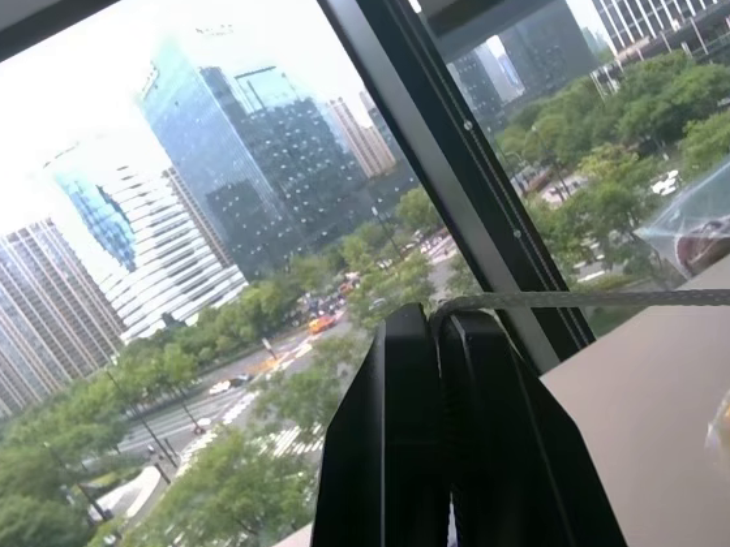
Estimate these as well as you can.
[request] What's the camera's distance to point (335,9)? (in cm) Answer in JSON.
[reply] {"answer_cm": 89.1}
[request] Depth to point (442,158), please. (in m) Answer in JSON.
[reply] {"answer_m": 0.919}
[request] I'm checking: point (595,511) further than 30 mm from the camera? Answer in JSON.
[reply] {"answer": true}
